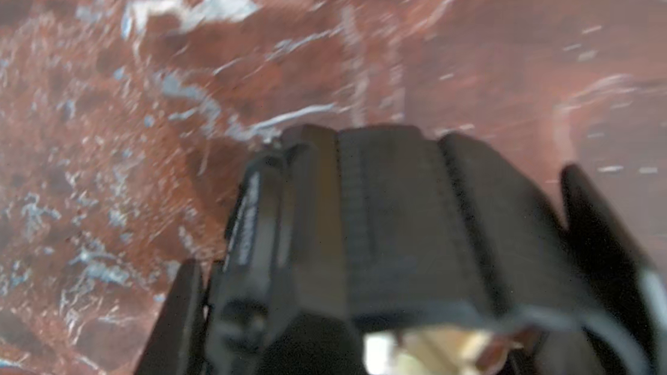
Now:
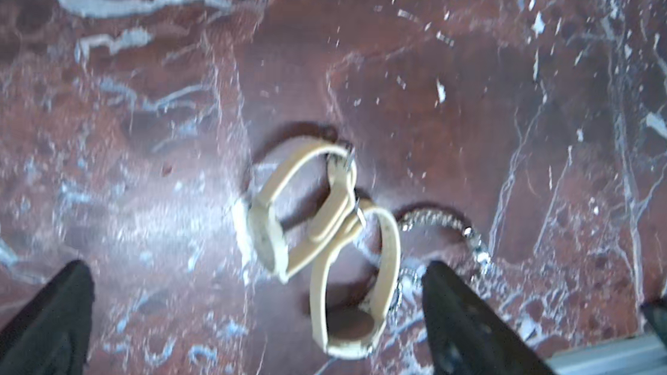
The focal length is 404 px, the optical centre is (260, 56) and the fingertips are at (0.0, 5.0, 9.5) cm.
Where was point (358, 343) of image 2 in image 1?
out of view
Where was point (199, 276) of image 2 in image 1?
out of view
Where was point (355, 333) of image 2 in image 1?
out of view
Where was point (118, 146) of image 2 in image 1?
[180, 195]
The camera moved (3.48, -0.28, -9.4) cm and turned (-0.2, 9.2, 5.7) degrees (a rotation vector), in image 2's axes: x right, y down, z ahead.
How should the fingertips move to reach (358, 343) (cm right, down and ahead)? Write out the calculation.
Same point in image 1: out of view, so can't triangulate
Depth ≈ 21.2 cm
Right of the camera ≈ 5.1 cm
Down from the camera ≈ 14.1 cm
Offset = (right, down, depth) − fingertips = (5.1, 14.1, 21.2) − (0.0, 5.0, 9.5) = (5.1, 9.1, 11.7) cm
Would closing now pinch that exact spot? no
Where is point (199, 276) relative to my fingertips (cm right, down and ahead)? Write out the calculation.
Same point in image 1: out of view, so can't triangulate
Depth ≈ 22.1 cm
Right of the camera ≈ -3.3 cm
Down from the camera ≈ 11.3 cm
Offset = (right, down, depth) − fingertips = (-3.3, 11.3, 22.1) − (0.0, 5.0, 9.5) = (-3.3, 6.3, 12.6) cm
Would closing now pinch that exact spot? no
